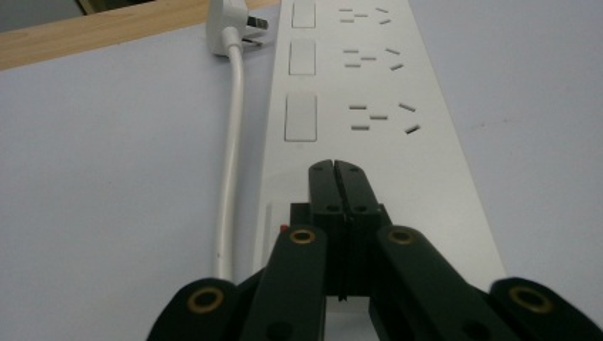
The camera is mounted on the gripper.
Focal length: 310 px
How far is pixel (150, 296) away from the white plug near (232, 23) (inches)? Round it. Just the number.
6
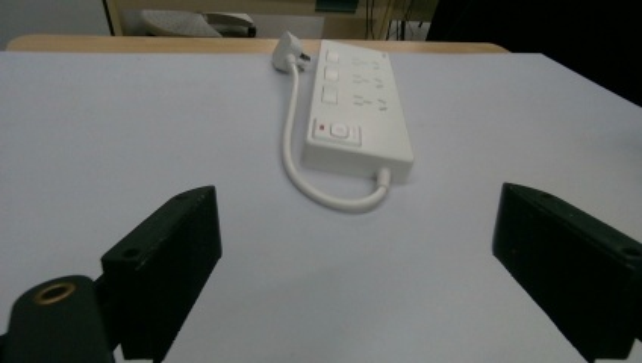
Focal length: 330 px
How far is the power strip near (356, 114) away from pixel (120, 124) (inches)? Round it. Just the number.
8
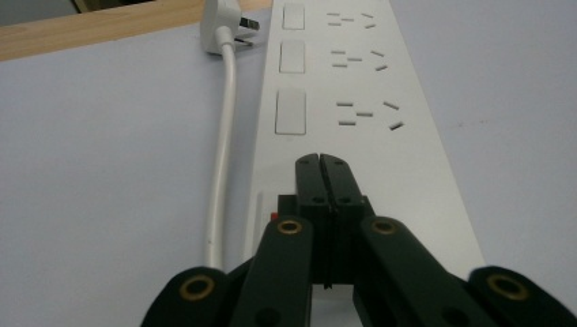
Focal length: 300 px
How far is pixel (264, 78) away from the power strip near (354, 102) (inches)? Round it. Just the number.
2
